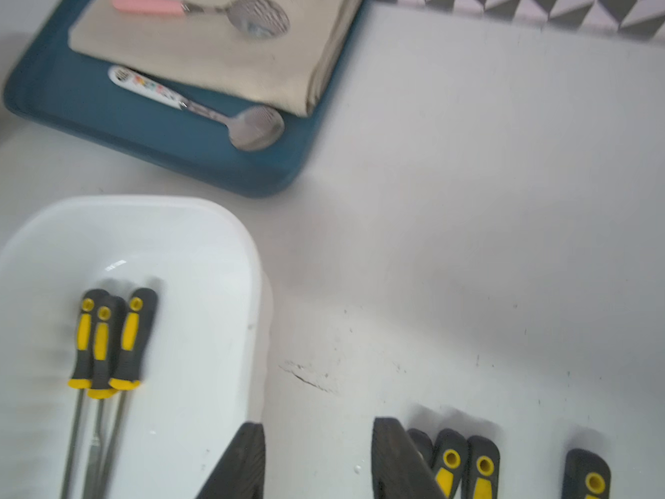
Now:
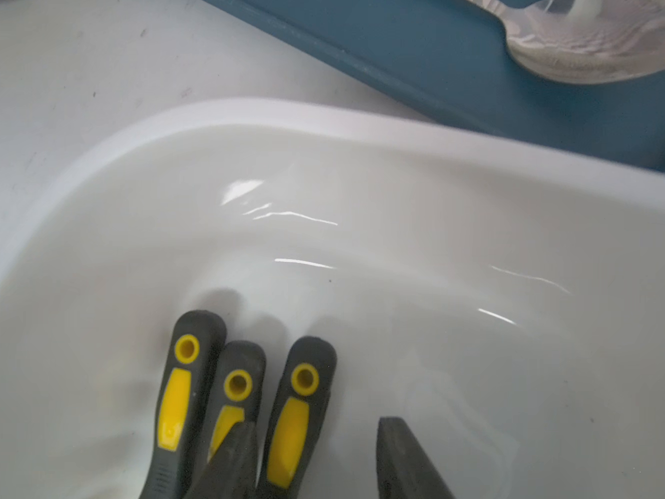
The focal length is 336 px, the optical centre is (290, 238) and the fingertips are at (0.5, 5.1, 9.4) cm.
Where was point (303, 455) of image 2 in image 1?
[138, 336]
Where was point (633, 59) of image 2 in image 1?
[270, 137]
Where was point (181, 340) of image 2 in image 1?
[85, 302]
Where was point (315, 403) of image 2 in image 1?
[143, 315]
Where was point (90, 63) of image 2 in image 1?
[29, 183]
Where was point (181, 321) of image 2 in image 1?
[85, 295]
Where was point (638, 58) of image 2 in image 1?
[271, 136]
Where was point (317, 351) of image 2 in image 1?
[144, 293]
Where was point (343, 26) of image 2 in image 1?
[157, 140]
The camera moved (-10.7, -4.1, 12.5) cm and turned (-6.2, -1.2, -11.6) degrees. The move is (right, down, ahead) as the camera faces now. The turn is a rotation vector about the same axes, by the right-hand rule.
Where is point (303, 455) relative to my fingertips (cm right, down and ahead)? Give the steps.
Match in image 1: (138, 336)
Lens distortion: small
With the camera's turn undone = (138, 336) rotated by (6.2, 1.2, 11.6) degrees = (137, 267)
Disparity in y = 267 - 455 = -188 px
Pixels from centre = 267 - 238 = 29 px
Depth = (focal length * move down - pixels from centre * move ahead) / disparity = (336 * (-4.1) - 29 * 12.5) / (-188) = (-1377.6 - 362.5) / (-188) = -1740.1 / (-188) = 9.3 cm
Right of the camera: about 0.3 cm
Down from the camera: about 5.6 cm
Offset = (right, down, depth) - fingertips = (0.3, 5.6, 9.3) - (0.5, 5.1, 9.4) = (-0.2, 0.5, -0.1) cm
Between the fingers? yes
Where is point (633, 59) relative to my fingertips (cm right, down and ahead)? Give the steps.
Match in image 1: (270, 137)
Lens distortion: small
With the camera's turn undone = (270, 137) rotated by (6.2, 1.2, 11.6) degrees = (302, 95)
Disparity in x = 302 - 633 = -331 px
Pixels from centre = 302 - 290 = 12 px
Depth = (focal length * move right - pixels from centre * move ahead) / disparity = (336 * (-10.7) - 12 * 12.5) / (-331) = (-3595.2 - 150) / (-331) = -3745.2 / (-331) = 11.3 cm
Right of the camera: about 11.6 cm
Down from the camera: about -5.7 cm
Offset = (right, down, depth) - fingertips = (11.6, -5.7, 11.3) - (0.5, 5.1, 9.4) = (11.1, -10.8, 1.9) cm
Between the fingers? no
